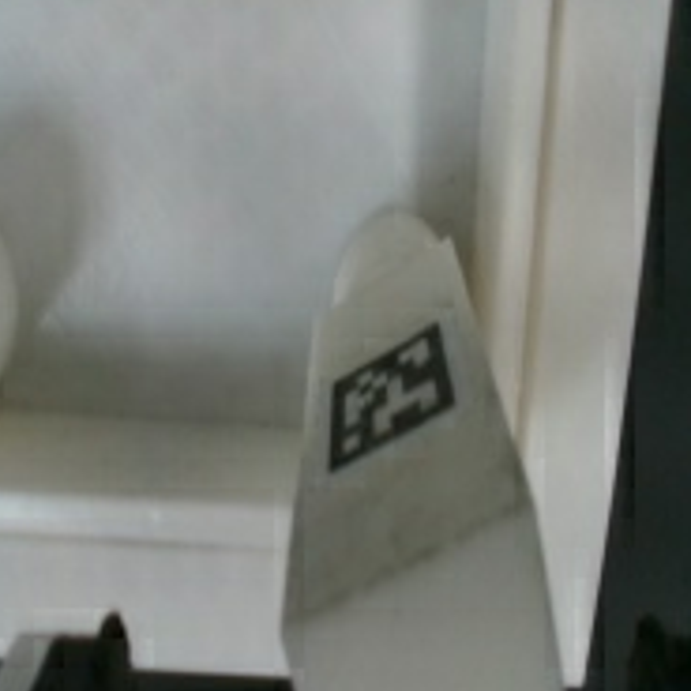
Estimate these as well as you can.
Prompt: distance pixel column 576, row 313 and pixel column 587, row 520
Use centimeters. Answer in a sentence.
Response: Pixel column 587, row 520 lies at a distance from pixel column 576, row 313 of about 3.0 cm.

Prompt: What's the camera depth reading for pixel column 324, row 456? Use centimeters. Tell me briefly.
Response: The depth of pixel column 324, row 456 is 9.4 cm.

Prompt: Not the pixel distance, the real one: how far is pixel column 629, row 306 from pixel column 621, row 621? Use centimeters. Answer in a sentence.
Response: Pixel column 629, row 306 and pixel column 621, row 621 are 7.5 cm apart.

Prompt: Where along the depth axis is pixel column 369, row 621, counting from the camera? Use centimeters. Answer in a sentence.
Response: The estimated depth of pixel column 369, row 621 from the camera is 7.1 cm.

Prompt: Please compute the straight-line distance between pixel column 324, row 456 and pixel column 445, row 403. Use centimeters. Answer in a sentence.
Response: Measured point to point, pixel column 324, row 456 and pixel column 445, row 403 are 2.0 cm apart.

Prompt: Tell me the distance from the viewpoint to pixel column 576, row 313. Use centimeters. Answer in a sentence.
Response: The distance from the camera to pixel column 576, row 313 comes out to 13.1 cm.

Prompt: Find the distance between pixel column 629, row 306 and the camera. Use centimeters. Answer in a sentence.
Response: The z-distance from the camera to pixel column 629, row 306 is 13.0 cm.

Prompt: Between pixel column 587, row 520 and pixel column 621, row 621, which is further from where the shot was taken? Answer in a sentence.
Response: When pixel column 621, row 621 and pixel column 587, row 520 are compared by camera distance, the farther is pixel column 621, row 621.

